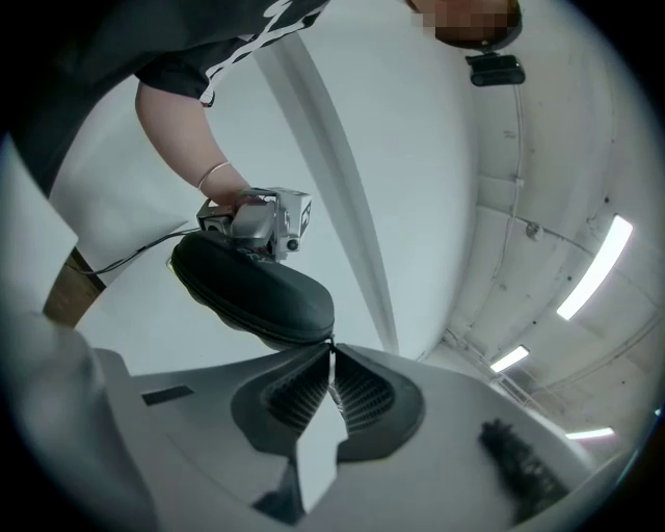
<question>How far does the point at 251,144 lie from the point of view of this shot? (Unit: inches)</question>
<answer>20.5 in, roughly.</answer>
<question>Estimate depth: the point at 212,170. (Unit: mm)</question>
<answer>180 mm.</answer>
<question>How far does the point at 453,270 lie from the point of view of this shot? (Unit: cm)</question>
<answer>I'd estimate 173.0 cm.</answer>
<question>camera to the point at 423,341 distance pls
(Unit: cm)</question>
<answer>Around 255.0 cm.</answer>
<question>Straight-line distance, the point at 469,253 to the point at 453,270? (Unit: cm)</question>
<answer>That's roughly 46.3 cm.</answer>
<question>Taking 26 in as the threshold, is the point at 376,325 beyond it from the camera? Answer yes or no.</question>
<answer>yes</answer>
